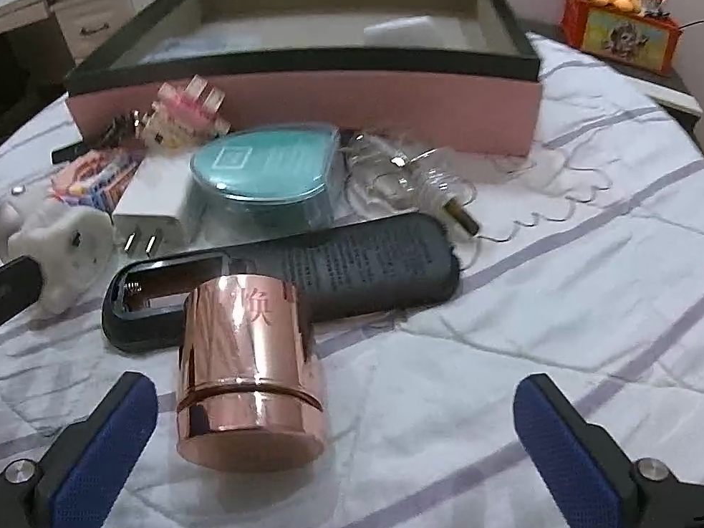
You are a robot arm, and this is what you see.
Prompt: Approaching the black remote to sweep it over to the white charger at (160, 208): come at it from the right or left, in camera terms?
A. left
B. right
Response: B

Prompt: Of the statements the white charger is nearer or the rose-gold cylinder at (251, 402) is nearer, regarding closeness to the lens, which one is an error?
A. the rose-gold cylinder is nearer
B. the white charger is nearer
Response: B

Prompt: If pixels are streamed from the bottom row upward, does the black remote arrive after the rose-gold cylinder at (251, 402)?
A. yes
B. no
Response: A

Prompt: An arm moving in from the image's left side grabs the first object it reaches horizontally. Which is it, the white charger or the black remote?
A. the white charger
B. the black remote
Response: A

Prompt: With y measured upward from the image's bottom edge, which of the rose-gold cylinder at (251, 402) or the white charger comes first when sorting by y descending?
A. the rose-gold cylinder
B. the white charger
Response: B

